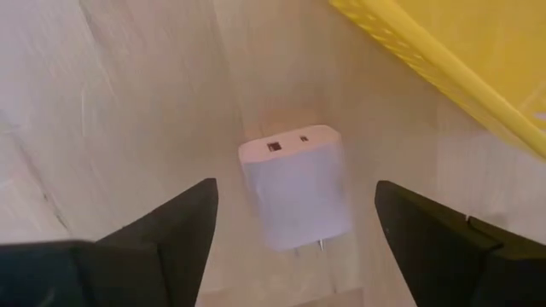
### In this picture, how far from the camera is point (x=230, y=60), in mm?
~116 millimeters.

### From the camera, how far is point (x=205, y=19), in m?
~0.11 meters.

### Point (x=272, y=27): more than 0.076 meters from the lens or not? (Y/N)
Y.

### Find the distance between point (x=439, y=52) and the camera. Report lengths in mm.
~72 millimeters.

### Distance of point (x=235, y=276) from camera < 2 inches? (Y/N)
N.

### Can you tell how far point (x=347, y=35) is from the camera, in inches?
~5 inches.

